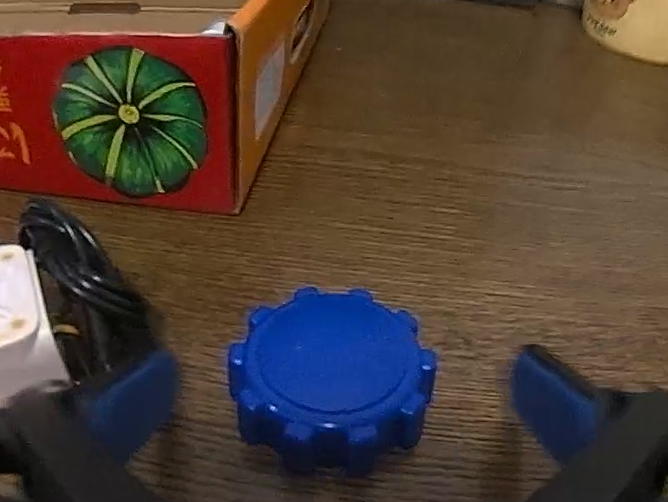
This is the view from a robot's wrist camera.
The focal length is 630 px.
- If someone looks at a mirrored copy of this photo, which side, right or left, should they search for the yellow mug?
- Left.
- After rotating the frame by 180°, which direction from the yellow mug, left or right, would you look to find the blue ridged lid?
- Right.
